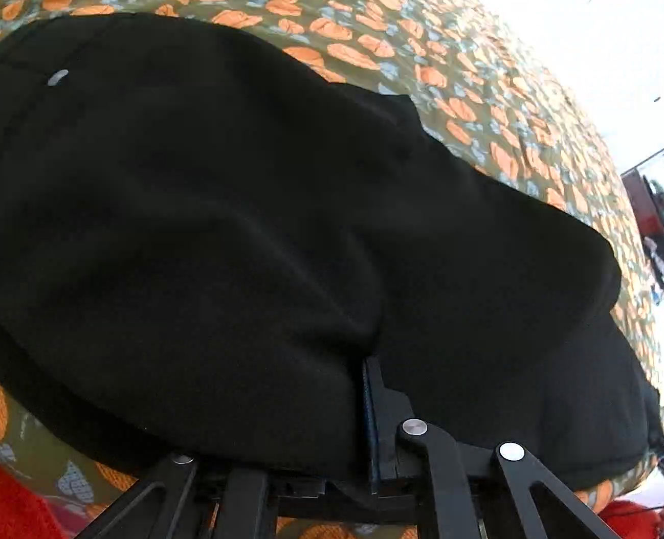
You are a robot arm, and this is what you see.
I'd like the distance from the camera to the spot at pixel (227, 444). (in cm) 6.7 cm
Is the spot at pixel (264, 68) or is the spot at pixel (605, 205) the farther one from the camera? the spot at pixel (605, 205)
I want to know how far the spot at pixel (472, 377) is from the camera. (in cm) 14.0 cm
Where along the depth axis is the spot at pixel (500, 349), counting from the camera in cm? 15.0 cm
